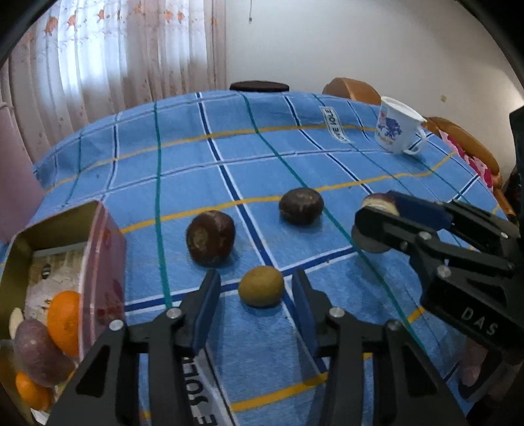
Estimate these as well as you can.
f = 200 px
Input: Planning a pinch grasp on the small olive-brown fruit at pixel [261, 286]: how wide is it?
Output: 2.8 cm
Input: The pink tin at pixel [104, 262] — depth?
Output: 10.7 cm
